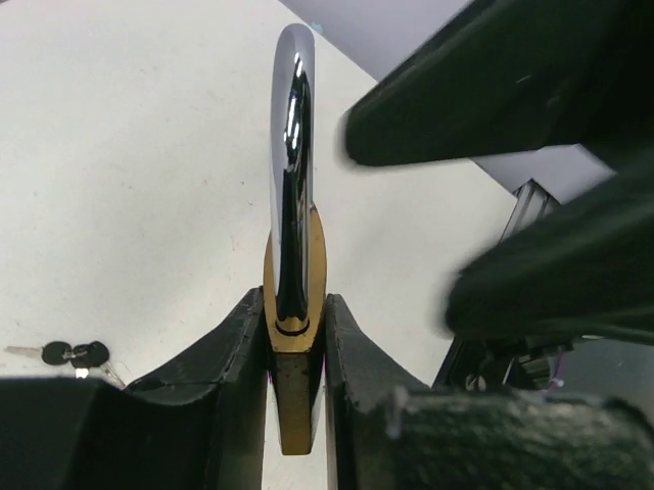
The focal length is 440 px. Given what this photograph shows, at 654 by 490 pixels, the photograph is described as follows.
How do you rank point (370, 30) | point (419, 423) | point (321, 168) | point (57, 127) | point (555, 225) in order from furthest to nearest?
point (370, 30) > point (321, 168) > point (57, 127) > point (555, 225) > point (419, 423)

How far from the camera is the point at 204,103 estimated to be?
0.575 metres

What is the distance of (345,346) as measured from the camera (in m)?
0.094

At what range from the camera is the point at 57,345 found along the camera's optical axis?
1.320 feet

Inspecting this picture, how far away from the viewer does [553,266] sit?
0.201 ft

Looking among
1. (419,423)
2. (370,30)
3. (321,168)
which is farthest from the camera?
(370,30)

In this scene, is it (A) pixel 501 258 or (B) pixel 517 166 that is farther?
(B) pixel 517 166

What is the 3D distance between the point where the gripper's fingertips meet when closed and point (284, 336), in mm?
47

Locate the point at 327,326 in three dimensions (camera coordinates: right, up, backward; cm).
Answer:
(0.0, -2.0, -11.1)

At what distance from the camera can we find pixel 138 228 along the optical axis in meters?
0.479

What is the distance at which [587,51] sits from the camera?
0.106 metres

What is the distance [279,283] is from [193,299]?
1.318 ft

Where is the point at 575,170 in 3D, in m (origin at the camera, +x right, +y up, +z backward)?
(0.396, 0.118, -0.714)

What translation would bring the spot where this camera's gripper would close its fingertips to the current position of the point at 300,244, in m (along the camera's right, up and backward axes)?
(0.004, 0.019, 0.059)

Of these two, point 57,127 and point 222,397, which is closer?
point 222,397

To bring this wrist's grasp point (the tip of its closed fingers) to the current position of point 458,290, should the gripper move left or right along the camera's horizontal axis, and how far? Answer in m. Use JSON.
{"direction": "right", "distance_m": 0.029}

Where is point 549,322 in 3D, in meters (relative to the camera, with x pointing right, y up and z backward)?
(0.036, -0.012, -0.072)

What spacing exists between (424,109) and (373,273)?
47.6 centimetres

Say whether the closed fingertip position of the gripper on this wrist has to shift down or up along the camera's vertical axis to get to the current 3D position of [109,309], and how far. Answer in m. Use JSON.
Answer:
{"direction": "down", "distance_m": 0.047}

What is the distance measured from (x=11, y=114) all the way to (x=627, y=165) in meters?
0.583

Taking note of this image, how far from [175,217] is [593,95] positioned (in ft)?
1.486

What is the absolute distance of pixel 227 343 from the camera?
3.75 inches

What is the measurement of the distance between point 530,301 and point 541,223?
0.012 m

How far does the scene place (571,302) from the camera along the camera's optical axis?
6.9 centimetres

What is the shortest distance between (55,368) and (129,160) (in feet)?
0.783

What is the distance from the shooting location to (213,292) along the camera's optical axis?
0.483m

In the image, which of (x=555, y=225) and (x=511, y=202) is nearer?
(x=555, y=225)
